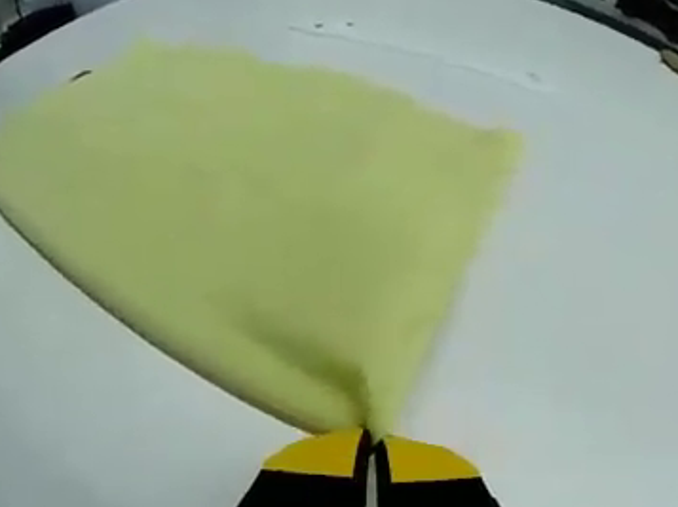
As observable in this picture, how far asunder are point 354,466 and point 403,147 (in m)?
0.178

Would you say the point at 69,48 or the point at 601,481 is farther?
the point at 69,48

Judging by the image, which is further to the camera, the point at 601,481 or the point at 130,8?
the point at 130,8

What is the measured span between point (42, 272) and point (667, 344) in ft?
1.023

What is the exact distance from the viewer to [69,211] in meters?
0.180

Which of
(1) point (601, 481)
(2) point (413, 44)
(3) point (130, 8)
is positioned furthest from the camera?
(3) point (130, 8)

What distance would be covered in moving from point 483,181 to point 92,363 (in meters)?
0.212

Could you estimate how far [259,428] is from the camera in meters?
0.124

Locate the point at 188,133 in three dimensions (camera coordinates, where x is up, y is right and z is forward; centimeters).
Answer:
(7.2, -9.2, 22.5)

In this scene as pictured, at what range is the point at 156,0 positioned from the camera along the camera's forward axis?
517 mm

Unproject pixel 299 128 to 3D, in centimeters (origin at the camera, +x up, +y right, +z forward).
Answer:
(7.4, -2.4, 22.9)

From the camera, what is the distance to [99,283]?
154 millimetres

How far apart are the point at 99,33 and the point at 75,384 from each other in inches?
19.91

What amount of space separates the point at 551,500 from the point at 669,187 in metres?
0.264

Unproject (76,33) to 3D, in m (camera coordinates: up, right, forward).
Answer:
(0.324, -0.394, 0.436)

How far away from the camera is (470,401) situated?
5.22 inches

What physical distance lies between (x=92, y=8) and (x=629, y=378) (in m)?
2.509

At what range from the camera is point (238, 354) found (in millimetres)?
132

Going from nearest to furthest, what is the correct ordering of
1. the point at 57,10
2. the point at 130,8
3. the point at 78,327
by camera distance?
the point at 78,327 < the point at 130,8 < the point at 57,10

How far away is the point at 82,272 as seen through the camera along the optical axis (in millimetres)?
158

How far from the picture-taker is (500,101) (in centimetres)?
28.7

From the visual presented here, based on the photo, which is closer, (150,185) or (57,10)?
(150,185)

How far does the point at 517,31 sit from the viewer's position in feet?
1.471
